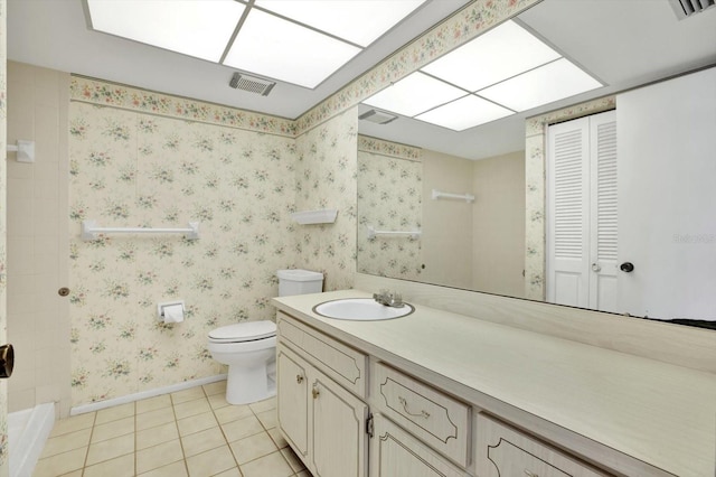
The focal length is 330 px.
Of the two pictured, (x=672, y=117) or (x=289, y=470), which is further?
(x=289, y=470)

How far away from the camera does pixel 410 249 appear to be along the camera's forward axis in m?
1.83

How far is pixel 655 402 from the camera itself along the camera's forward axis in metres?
0.71

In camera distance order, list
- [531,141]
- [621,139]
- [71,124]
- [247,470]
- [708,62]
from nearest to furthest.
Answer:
1. [708,62]
2. [621,139]
3. [531,141]
4. [247,470]
5. [71,124]

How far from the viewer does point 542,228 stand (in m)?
1.25

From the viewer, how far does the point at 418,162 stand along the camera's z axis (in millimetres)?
1782

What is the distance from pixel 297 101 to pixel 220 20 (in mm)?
985

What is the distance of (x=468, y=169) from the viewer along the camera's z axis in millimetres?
1486

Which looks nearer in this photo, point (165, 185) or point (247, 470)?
point (247, 470)

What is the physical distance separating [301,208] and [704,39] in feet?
8.04

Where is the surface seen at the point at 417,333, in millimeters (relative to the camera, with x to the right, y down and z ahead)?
(217, 342, 1202)

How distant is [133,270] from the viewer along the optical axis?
2311mm

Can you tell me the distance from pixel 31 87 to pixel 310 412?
2468mm

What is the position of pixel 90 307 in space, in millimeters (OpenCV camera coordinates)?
(-1756, 451, 2178)

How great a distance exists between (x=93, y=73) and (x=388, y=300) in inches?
91.0

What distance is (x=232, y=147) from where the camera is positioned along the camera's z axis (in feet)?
8.76

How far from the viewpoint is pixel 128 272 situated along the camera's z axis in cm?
229

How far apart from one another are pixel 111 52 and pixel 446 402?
2.38 metres

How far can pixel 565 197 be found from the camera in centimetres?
117

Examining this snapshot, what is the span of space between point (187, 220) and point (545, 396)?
249 centimetres

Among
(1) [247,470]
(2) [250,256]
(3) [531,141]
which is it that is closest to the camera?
(3) [531,141]

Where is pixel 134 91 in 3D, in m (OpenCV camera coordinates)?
(-1.54, -1.02, 2.29)

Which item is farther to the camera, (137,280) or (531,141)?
(137,280)
